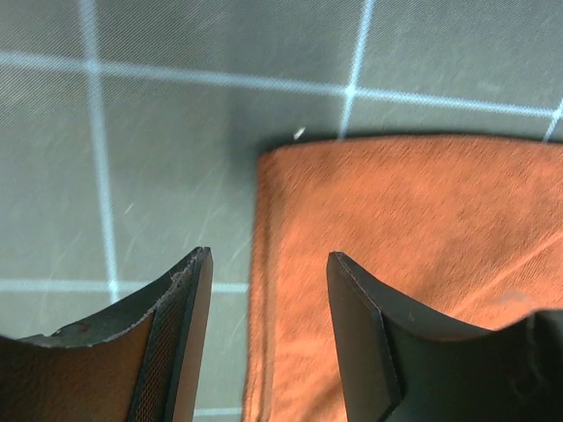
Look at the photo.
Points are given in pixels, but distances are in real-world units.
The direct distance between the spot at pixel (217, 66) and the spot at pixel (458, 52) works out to 10.1 centimeters.
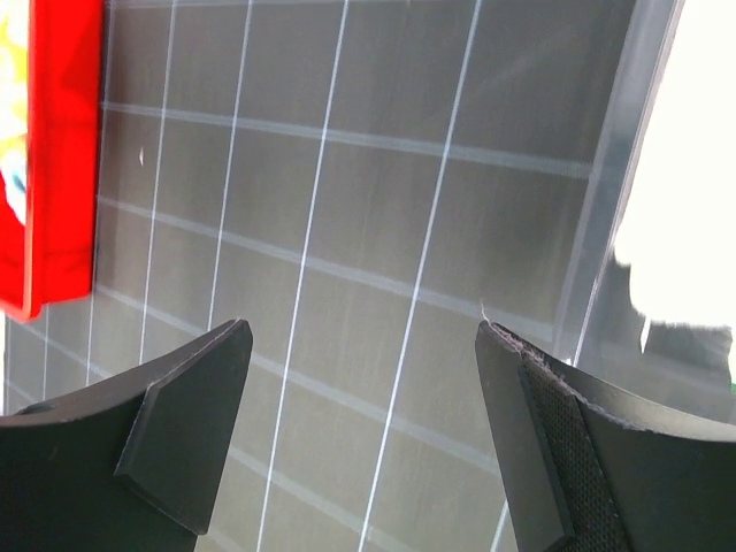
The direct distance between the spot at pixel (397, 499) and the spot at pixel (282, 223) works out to 25.7 centimeters.
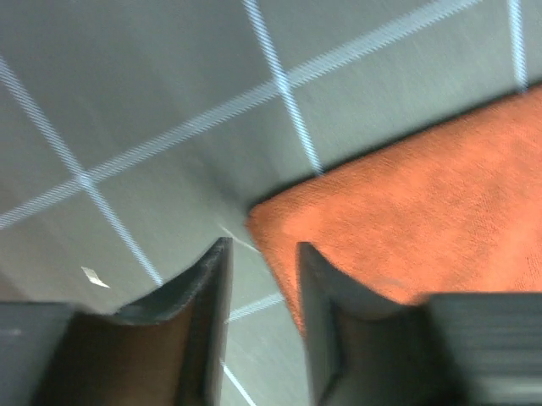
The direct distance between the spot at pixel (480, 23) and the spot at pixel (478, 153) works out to 6.0 centimeters.
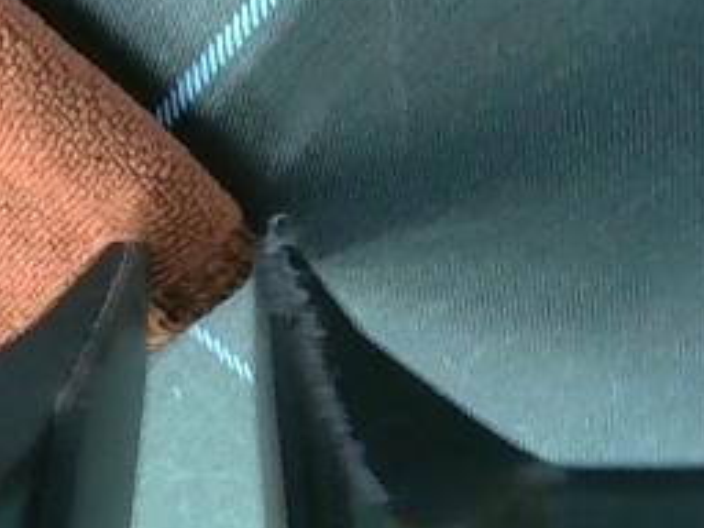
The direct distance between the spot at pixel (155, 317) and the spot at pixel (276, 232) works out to 2.4 centimeters.
